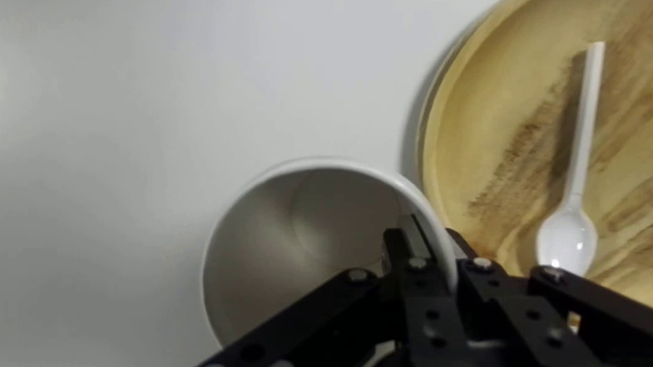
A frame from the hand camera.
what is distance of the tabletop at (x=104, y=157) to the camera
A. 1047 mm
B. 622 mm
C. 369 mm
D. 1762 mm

C

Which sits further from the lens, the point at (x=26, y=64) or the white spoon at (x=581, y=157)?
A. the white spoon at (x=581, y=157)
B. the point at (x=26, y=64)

B

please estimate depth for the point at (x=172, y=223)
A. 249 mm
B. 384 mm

B

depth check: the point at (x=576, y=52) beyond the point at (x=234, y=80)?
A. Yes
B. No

B

